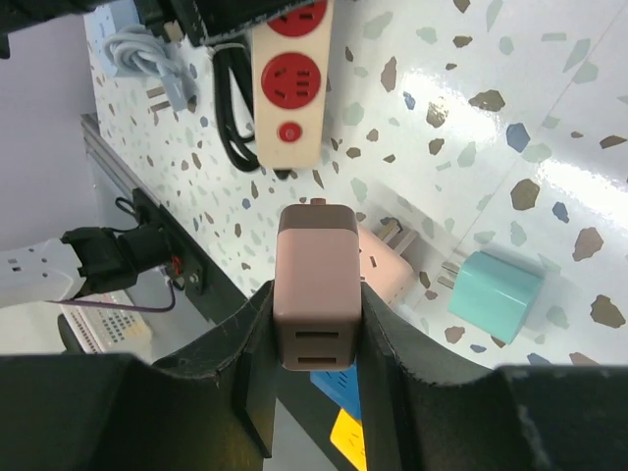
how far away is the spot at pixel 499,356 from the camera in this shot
26.7 cm or so.
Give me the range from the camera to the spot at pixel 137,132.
Estimated at 54.7 cm.
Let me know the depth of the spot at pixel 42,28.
Approximately 54.5 cm.
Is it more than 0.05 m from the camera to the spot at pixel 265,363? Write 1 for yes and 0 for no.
1
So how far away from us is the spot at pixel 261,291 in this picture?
It's about 12.6 cm away.
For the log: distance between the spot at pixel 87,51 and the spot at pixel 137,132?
Around 18.8 cm, point to point.
